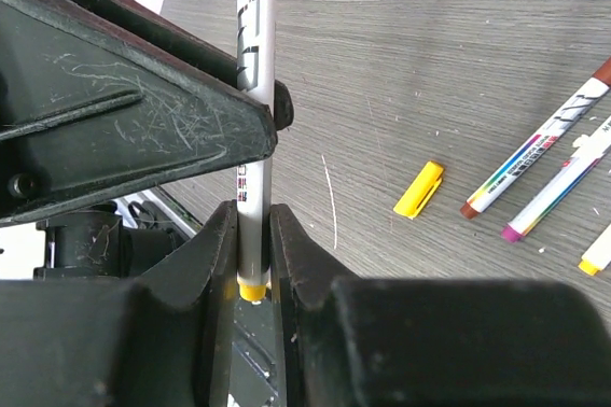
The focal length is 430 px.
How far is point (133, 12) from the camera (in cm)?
13.0
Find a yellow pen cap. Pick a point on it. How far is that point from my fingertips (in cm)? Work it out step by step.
Where the fingertips would meet: pixel (254, 211), depth ≈ 14.9 cm
Yellow pen cap: pixel (428, 180), depth ≈ 27.8 cm
Ahead = object depth - fingertip depth = 27.8 - 14.9 = 12.9 cm
Right of the fingertips ≈ 11.3 cm
Down from the fingertips ≈ -0.5 cm
Total distance = √(ahead² + right² + down²) = √(12.9² + 11.3² + (-0.5)²) = 17.2 cm
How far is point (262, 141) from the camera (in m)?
0.11
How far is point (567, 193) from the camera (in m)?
0.23
